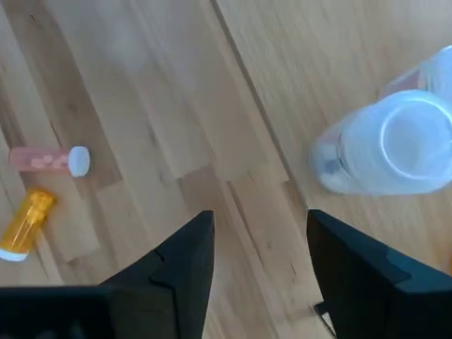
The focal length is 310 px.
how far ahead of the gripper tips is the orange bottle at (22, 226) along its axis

13.5 centimetres in the pointing direction.

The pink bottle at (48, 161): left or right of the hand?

That's left.

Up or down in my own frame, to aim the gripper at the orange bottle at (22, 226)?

Go down.

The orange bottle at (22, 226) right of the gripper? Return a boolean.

false

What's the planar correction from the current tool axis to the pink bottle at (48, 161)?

Move 18.4 centimetres to the left and 3.5 centimetres down.

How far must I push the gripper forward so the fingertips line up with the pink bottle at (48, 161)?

Roughly 16.7 centimetres.

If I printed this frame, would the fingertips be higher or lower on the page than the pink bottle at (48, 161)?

The fingertips are lower in the frame.

